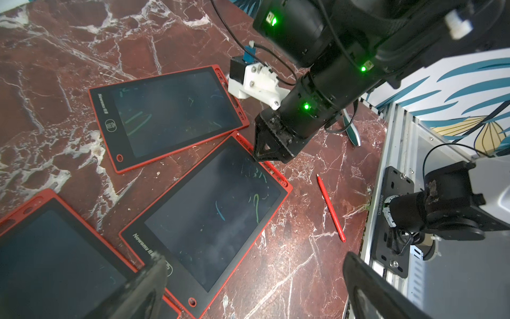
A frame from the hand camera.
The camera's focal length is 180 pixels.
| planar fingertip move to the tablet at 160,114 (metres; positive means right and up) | -0.158, 0.014 |
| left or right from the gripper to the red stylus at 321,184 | right |
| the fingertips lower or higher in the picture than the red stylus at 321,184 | lower |
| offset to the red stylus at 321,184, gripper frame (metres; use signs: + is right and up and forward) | 0.128, -0.107, 0.221 |
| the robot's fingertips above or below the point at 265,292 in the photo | above |
